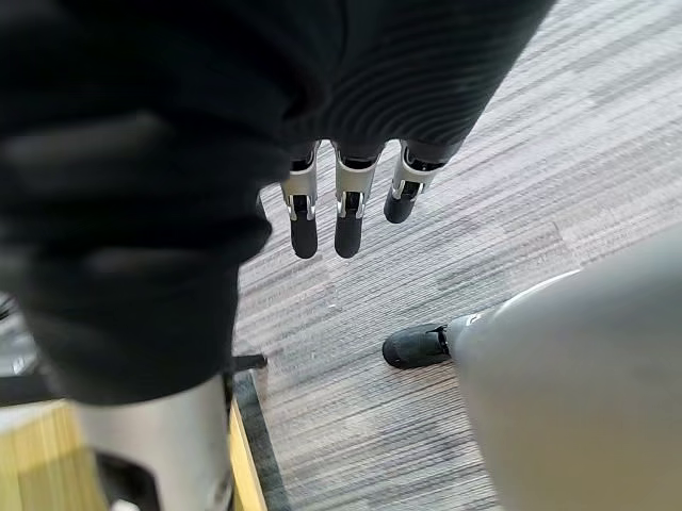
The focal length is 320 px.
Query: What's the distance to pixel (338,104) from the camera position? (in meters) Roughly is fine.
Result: ~0.07 m.
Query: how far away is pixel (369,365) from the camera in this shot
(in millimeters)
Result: ~547 mm.
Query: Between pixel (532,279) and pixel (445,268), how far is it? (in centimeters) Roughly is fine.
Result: ~13 cm.
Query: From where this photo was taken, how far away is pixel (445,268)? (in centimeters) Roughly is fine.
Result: ~53 cm.
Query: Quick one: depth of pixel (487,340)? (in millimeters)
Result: ~116 mm.
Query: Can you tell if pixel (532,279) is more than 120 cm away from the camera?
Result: No.
